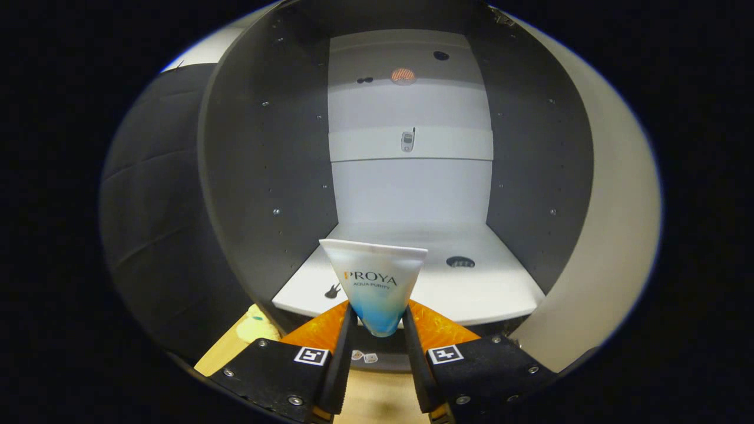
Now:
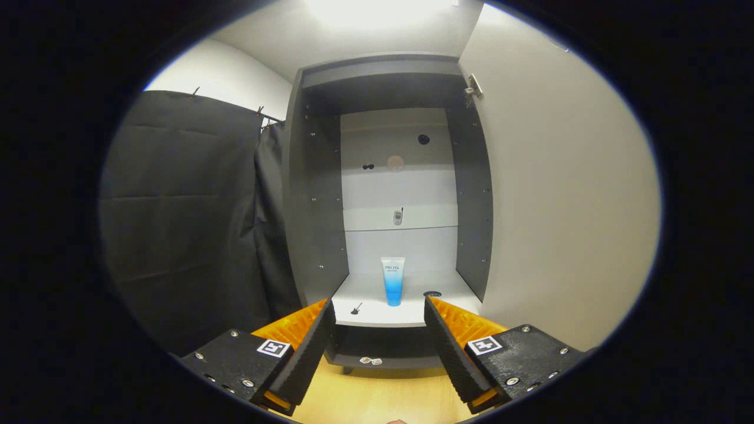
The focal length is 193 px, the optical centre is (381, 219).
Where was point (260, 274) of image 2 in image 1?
hidden
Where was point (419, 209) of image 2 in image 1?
[437, 131]
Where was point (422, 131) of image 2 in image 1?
[437, 48]
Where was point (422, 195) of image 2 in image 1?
[442, 115]
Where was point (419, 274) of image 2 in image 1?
[436, 227]
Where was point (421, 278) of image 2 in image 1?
[439, 235]
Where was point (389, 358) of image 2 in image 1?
[388, 353]
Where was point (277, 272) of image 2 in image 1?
hidden
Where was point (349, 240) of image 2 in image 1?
[337, 177]
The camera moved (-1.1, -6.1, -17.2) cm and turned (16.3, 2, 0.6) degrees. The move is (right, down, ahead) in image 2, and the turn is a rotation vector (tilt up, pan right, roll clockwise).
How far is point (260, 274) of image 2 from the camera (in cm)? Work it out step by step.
In image 1: hidden, so can't triangulate
Depth ≈ 87.9 cm
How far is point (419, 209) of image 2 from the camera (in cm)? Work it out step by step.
In image 1: (437, 131)
Lens distortion: too large to triangulate
Depth ≈ 56.0 cm
